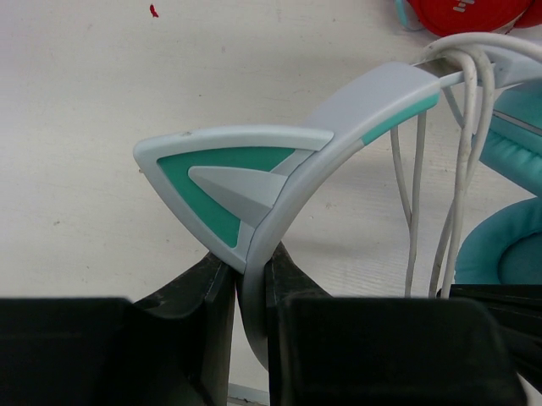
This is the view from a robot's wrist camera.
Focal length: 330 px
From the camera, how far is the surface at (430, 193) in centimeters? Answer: 31.5 centimeters.
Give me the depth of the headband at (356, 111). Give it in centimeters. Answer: 9.0 centimeters.
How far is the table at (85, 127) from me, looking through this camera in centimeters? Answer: 36.6 centimeters.
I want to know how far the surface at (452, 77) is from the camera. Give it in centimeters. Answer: 8.9 centimeters.
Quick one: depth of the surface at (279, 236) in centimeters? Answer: 10.5 centimeters.
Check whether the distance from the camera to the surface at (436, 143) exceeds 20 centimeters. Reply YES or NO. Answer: YES.
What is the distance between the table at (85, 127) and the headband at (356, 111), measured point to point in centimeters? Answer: 36.0 centimeters.
